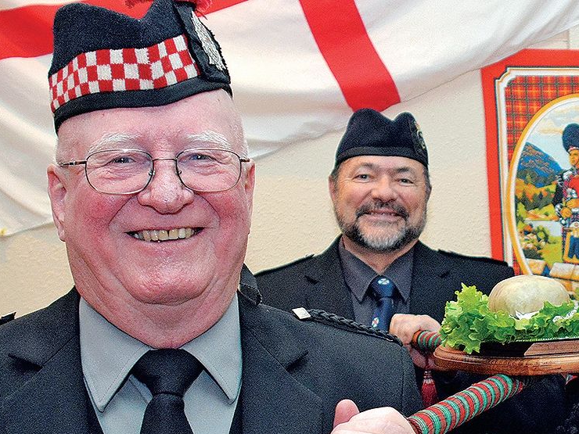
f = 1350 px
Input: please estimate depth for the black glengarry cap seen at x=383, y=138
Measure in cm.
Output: 255.4 cm
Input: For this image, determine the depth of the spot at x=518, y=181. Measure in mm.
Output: 3147 mm
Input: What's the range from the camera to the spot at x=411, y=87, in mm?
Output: 2995 mm
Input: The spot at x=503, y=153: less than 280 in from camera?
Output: yes
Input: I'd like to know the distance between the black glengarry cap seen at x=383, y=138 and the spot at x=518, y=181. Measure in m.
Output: 0.657 m
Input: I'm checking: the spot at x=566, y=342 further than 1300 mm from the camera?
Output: yes
